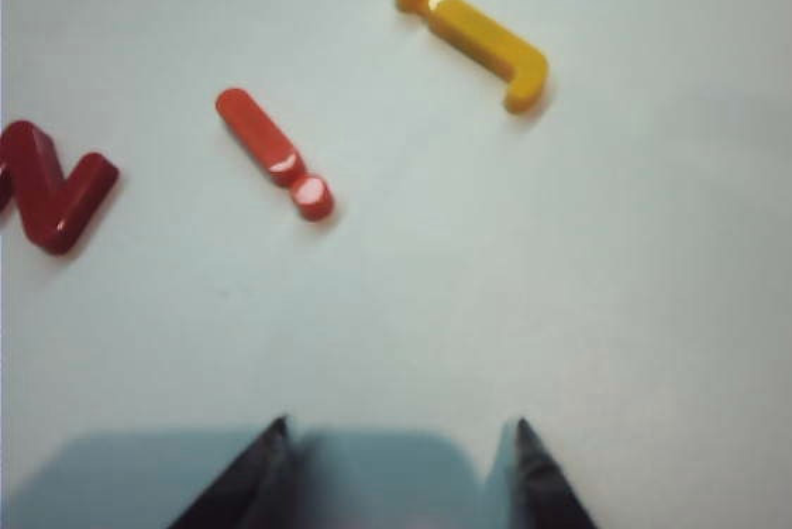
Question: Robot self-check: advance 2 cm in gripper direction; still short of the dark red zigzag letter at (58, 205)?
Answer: Yes.

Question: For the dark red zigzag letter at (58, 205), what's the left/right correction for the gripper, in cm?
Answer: 6.5 cm to the left.

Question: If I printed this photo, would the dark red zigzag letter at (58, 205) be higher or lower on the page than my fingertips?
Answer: Higher.

